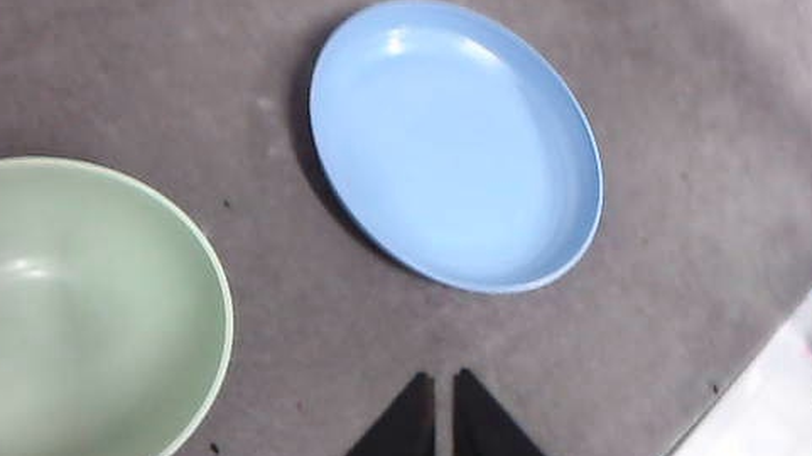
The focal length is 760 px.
Input: Would the plate make it through a 90 mm-wide passage? (yes/no)
Output: No
Input: Depth to the bowl, please.
Output: Roughly 339 mm
